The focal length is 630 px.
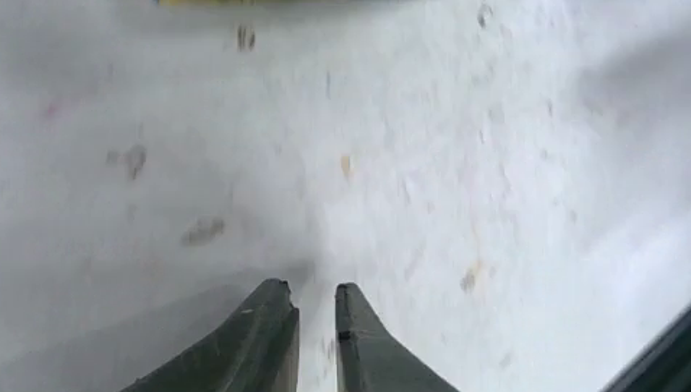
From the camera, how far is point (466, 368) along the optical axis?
0.697 feet

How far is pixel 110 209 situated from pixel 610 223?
195 mm

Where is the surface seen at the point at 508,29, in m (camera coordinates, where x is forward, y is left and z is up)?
(0.192, -0.049, 0.050)

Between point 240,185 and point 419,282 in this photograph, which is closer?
point 240,185

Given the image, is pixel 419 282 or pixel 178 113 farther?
pixel 419 282

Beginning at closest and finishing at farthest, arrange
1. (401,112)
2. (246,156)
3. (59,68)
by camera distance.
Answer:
(59,68) → (246,156) → (401,112)

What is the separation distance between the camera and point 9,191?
11.8 cm

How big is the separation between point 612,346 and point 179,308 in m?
0.203

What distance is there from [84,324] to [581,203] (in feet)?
0.584

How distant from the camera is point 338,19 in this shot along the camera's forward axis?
6.11 inches

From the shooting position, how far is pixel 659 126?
25.6 cm

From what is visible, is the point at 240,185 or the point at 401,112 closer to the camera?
the point at 240,185

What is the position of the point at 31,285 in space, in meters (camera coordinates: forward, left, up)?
(0.123, 0.063, -0.018)

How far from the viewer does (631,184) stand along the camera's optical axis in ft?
0.829

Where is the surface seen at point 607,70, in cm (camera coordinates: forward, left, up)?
(22.7, -9.4, 4.5)

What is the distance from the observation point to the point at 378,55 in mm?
165

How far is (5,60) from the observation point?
0.373ft

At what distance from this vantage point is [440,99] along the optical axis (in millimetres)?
180

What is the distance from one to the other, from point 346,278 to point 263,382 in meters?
0.080

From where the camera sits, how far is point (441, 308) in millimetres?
199

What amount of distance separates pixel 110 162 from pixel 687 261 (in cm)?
27.3

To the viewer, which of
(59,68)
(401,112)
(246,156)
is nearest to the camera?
(59,68)

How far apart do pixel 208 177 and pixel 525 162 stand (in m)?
0.113
